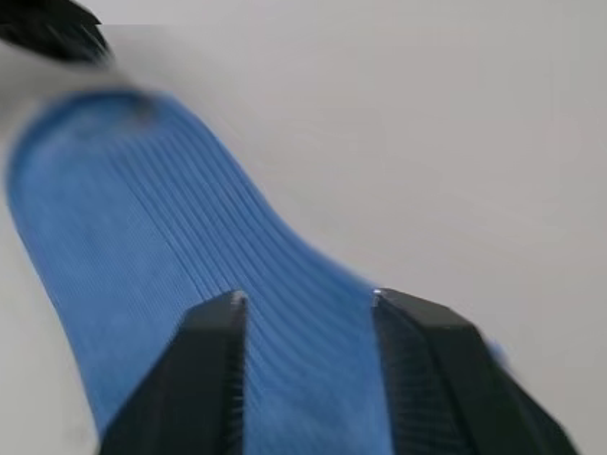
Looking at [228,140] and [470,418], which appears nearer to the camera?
[470,418]

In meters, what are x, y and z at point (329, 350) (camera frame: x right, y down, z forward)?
(0.007, 0.033, 0.152)

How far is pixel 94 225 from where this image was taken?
196 mm

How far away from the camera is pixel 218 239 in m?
0.186

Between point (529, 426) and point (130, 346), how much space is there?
0.405ft

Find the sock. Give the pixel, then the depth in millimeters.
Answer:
[163, 209], 199 millimeters

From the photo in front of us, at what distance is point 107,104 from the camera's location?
0.814ft

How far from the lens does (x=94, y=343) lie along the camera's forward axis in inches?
6.45

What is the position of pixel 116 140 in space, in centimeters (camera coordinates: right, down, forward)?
(-7.7, -3.6, 22.7)

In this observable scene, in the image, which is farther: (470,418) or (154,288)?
(154,288)

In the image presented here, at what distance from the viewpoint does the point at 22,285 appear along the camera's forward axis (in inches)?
7.59

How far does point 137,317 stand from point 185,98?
12.2 centimetres

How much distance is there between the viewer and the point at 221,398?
0.065 metres

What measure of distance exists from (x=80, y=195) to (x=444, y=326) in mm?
168

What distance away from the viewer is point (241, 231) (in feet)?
0.614

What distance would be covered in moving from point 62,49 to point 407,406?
18.5cm

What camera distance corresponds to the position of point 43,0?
212mm

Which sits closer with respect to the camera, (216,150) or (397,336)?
(397,336)
